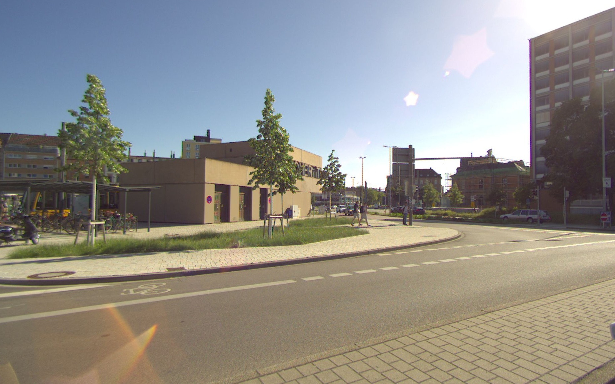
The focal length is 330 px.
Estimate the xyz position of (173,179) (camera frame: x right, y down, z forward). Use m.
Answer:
(-9.97, -0.93, 24.34)

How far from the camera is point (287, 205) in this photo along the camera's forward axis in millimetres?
34585

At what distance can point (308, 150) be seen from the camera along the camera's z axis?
130 feet

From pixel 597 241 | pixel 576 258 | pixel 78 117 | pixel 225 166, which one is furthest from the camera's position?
pixel 225 166

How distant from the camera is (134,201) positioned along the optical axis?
26.0 m

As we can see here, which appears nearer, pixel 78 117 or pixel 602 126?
pixel 78 117

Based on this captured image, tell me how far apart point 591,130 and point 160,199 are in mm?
49604

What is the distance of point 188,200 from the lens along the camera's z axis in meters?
23.7

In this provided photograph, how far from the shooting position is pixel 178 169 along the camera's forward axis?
24.2 m

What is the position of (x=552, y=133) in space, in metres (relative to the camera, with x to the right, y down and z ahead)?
(33.76, -7.70, 45.17)

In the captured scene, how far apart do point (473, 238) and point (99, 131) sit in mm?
14926

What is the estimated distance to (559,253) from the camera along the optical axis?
9231mm

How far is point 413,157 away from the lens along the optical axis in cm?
2636

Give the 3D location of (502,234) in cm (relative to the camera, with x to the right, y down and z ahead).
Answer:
(936, 198, 1570)

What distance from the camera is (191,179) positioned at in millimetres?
23646

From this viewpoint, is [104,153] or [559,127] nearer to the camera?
[104,153]

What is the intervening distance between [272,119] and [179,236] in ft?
22.6

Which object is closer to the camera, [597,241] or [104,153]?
[104,153]

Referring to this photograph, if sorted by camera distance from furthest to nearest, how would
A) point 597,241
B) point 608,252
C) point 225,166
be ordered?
1. point 225,166
2. point 597,241
3. point 608,252

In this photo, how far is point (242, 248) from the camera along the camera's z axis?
405 inches

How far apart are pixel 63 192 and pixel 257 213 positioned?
14374mm

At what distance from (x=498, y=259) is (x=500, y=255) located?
910 mm

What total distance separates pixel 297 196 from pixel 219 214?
12.9m
